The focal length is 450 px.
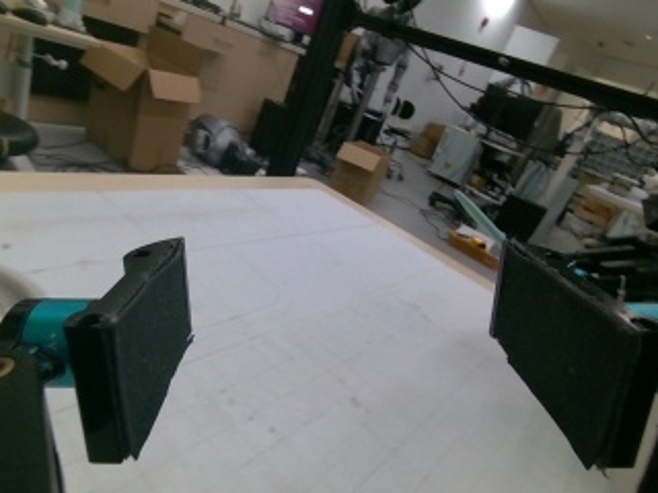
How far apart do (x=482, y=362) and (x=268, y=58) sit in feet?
10.377

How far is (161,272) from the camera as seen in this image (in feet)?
0.266

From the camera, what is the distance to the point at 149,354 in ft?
0.245

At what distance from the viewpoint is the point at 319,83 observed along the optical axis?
1470 mm

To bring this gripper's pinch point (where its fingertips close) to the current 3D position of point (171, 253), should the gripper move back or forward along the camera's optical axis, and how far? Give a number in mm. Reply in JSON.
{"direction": "back", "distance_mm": 26}

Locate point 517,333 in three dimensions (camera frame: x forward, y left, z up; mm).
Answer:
(99, -40, -19)

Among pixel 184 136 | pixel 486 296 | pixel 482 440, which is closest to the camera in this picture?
pixel 482 440

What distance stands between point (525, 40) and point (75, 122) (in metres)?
4.432

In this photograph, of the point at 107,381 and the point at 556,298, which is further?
the point at 556,298

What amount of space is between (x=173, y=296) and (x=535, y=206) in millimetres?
3558

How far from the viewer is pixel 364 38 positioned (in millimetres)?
3501

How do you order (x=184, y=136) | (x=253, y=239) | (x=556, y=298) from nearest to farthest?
(x=556, y=298)
(x=253, y=239)
(x=184, y=136)

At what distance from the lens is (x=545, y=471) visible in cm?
33.0

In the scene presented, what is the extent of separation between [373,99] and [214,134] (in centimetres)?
186.4

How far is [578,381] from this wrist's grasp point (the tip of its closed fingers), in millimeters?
56

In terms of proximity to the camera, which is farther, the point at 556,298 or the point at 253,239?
the point at 253,239

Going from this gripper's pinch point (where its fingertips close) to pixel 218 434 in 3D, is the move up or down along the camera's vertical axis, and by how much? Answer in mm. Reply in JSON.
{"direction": "down", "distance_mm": 99}

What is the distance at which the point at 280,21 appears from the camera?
3.507 m

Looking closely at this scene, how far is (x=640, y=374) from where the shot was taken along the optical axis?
7.0 cm

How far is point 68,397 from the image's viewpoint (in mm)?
230

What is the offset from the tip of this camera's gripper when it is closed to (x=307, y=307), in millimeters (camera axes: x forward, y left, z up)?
(295, 22, -48)

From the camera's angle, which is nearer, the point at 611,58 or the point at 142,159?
the point at 142,159

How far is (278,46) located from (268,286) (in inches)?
125.84

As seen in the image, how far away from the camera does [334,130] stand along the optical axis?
12.382 feet

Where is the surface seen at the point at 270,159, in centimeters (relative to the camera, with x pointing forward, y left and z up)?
(159.3, 21.4, 31.4)

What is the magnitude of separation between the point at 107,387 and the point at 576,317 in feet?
0.256

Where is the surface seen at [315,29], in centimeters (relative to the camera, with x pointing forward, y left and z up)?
(142.2, 4.5, 69.4)
